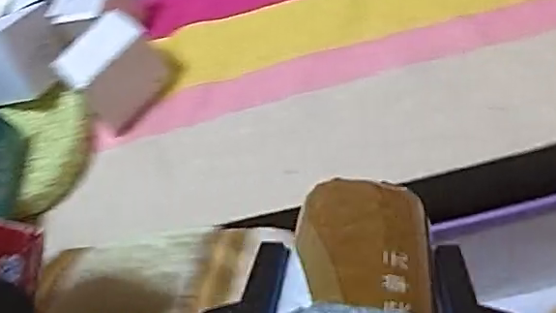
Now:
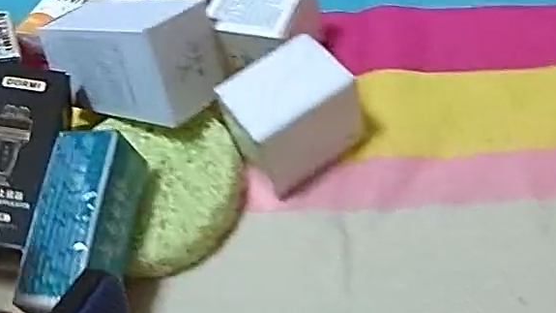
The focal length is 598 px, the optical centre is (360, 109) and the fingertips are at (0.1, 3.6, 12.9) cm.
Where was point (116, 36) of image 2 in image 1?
out of view
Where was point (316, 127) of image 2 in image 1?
[123, 75]
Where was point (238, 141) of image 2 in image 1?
[82, 101]
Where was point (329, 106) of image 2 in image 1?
[125, 57]
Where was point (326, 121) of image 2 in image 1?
[130, 69]
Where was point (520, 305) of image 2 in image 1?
[288, 175]
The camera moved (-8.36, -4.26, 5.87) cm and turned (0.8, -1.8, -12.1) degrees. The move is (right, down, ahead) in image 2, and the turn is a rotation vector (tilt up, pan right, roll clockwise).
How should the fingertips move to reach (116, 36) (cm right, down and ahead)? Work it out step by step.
Match in image 1: out of view, so can't triangulate
Depth: about 21.4 cm
Right of the camera: about -9.3 cm
Down from the camera: about -2.8 cm
From the fingertips = (right, down, depth) - fingertips = (-9.3, -2.8, 21.4) - (0.1, 3.6, 12.9) = (-9.4, -6.4, 8.5) cm
Would the fingertips close on that exact spot? no
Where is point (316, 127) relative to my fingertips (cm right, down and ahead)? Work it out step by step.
Match in image 1: (123, 75)
Lens distortion: too large to triangulate
Depth: about 21.7 cm
Right of the camera = (x - centre x) * depth / focal length = (316 - 360) * 21.7 / 598 = -1.6 cm
Down from the camera = (y - centre y) * depth / focal length = (127 - 109) * 21.7 / 598 = 0.7 cm
From the fingertips = (right, down, depth) - fingertips = (-1.6, 0.7, 21.7) - (0.1, 3.6, 12.9) = (-1.7, -2.9, 8.8) cm
Would the fingertips close on that exact spot? no
